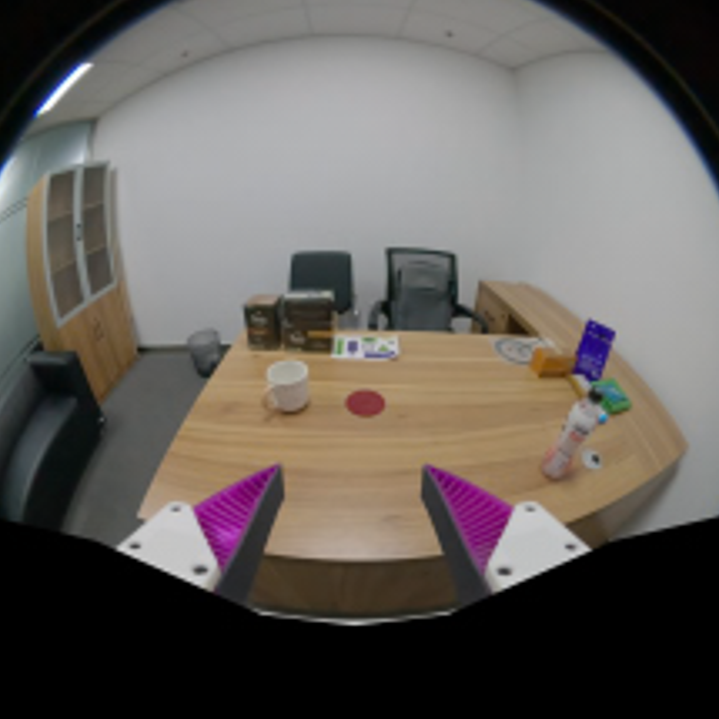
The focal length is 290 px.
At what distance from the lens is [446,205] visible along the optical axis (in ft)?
5.66

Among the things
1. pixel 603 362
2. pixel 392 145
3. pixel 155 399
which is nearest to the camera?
pixel 603 362

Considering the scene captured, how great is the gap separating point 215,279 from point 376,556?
2.12m

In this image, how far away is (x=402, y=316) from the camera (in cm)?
151.7

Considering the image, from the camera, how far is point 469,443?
0.56m

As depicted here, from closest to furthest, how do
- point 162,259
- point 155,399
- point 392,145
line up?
1. point 392,145
2. point 155,399
3. point 162,259

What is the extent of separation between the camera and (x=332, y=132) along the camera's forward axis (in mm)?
1451

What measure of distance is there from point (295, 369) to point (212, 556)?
603 mm

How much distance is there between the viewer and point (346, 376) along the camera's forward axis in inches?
30.12

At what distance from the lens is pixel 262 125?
4.529 feet

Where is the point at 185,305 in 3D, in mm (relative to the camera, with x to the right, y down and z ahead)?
(-1396, -432, 2027)

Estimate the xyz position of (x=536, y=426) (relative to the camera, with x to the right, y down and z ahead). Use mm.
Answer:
(426, 160, 595)

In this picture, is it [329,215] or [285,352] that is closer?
[285,352]

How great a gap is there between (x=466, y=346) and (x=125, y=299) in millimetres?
2600

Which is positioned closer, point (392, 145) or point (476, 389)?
point (476, 389)

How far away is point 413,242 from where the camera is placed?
1.86 metres

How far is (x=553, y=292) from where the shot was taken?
1.50 meters

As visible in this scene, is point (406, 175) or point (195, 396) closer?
point (406, 175)

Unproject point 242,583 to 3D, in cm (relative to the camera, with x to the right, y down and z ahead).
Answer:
(-3.9, 7.5, 7.0)

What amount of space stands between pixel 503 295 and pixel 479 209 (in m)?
0.78

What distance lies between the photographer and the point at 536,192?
146.1 cm

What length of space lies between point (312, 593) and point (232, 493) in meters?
0.65

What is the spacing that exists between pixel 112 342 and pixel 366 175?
2.33 meters
